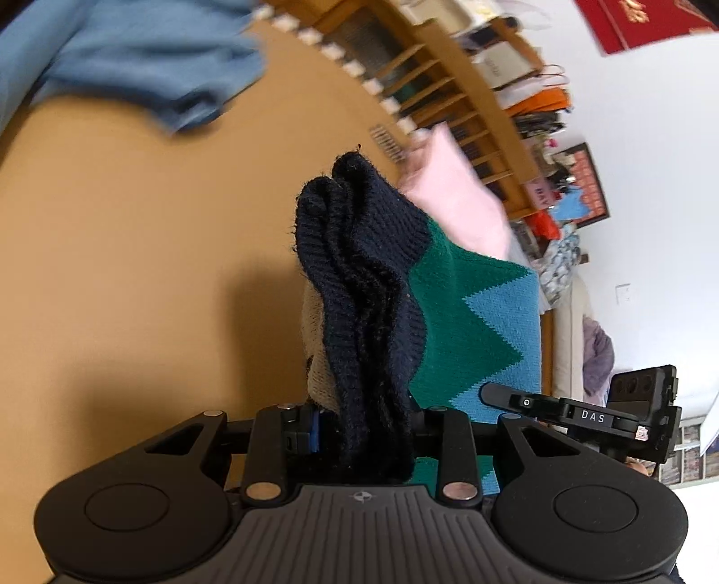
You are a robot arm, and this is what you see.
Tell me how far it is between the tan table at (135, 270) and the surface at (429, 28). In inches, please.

28.8 in

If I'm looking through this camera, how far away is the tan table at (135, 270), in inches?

6.4 in

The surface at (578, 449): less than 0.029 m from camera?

no

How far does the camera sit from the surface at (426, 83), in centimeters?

67.6 cm

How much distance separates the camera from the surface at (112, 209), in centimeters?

15.4 cm

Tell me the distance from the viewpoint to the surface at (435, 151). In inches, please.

15.6 in

